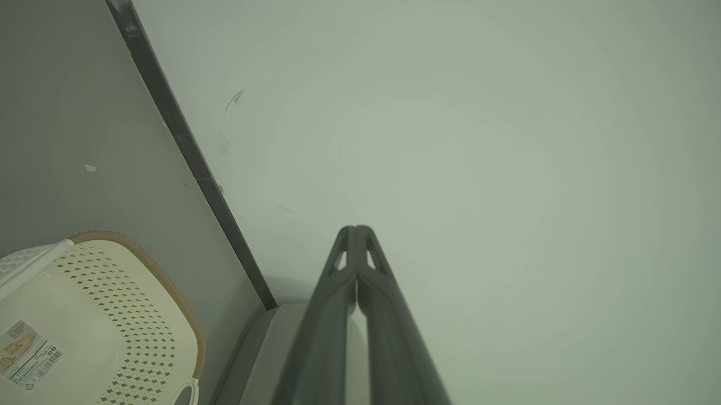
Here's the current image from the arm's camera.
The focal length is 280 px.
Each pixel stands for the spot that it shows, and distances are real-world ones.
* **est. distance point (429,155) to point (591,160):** 28.3 cm
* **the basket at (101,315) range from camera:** 38.0 cm
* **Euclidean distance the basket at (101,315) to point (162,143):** 32.8 cm
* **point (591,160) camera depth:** 47.6 cm
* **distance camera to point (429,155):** 53.3 cm
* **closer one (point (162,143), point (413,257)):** point (162,143)
